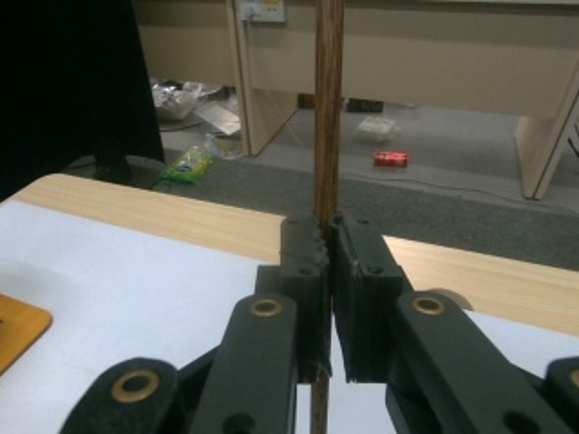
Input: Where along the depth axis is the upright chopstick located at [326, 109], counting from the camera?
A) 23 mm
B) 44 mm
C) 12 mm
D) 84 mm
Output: D)
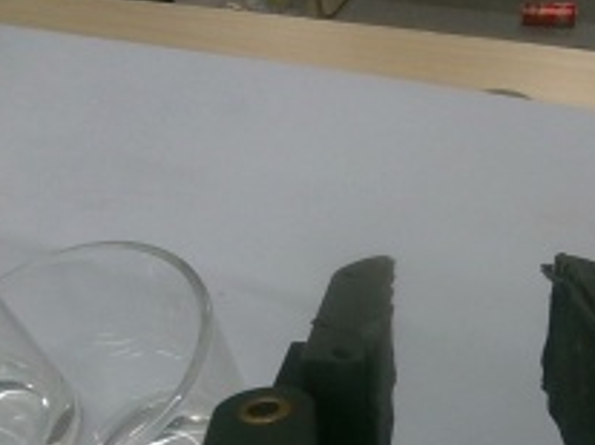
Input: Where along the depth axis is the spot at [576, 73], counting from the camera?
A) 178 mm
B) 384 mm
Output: B)
